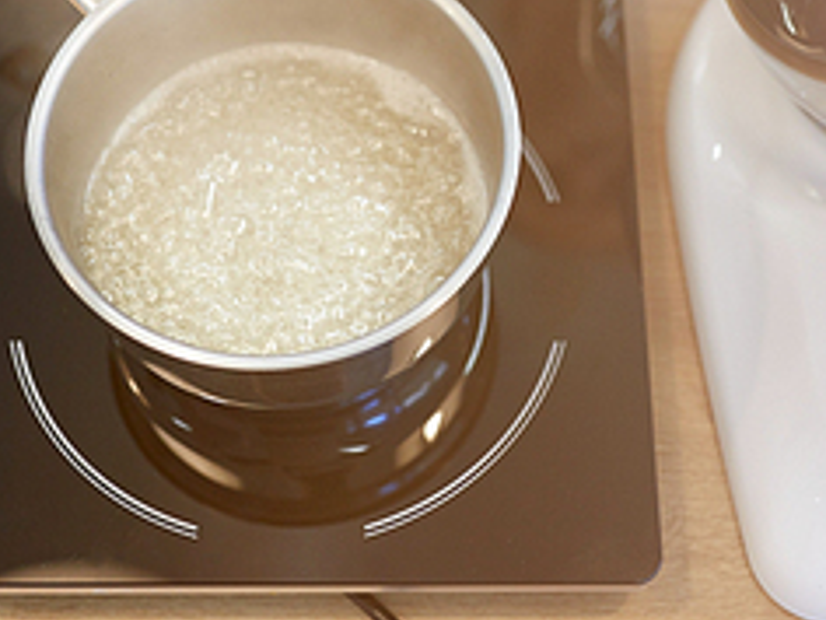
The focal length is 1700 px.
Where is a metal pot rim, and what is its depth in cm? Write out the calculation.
Position in the image: (302, 355)
Endpoints: (26, 187), (519, 120)
Size in pixels = sqrt((519 - 26)**2 + (187 - 120)**2) = 498 px
Actual size ~ 17.4 cm
Depth = focal length * actual size / size in pixels = 1700 * 17.4 / 498 = 59.4 cm
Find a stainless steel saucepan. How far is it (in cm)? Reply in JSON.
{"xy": [201, 29], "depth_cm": 70.6}
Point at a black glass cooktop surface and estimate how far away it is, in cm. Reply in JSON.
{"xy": [526, 348], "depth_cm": 69.2}
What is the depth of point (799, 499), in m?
0.641
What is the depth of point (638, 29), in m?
0.791
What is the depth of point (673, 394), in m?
0.697
